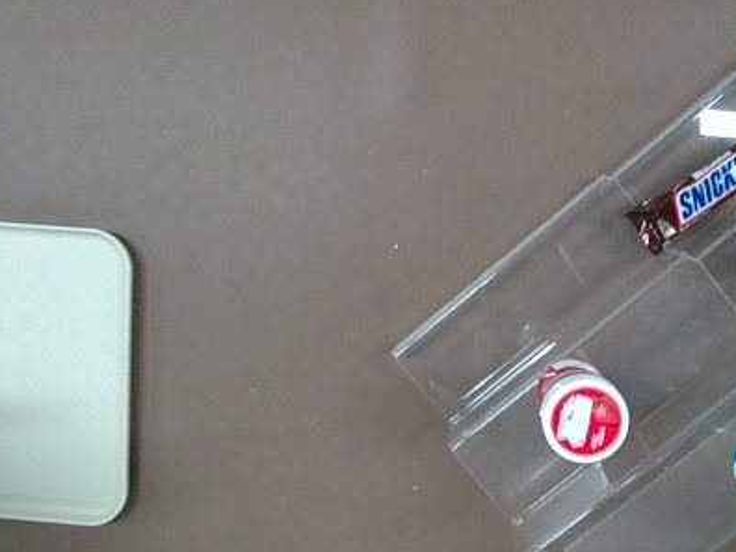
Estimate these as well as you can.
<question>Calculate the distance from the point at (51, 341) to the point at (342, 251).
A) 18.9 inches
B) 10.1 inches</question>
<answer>B)</answer>
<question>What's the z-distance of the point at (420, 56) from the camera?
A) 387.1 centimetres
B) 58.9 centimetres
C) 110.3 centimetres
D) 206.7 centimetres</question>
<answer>B)</answer>
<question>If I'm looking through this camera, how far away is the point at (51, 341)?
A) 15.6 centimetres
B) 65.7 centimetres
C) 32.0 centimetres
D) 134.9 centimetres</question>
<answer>B)</answer>
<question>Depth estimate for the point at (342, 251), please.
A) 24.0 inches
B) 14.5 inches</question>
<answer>A)</answer>
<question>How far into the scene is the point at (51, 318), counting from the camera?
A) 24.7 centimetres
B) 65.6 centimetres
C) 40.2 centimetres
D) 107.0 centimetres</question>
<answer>B)</answer>
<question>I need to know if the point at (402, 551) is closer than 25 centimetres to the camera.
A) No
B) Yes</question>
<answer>A)</answer>
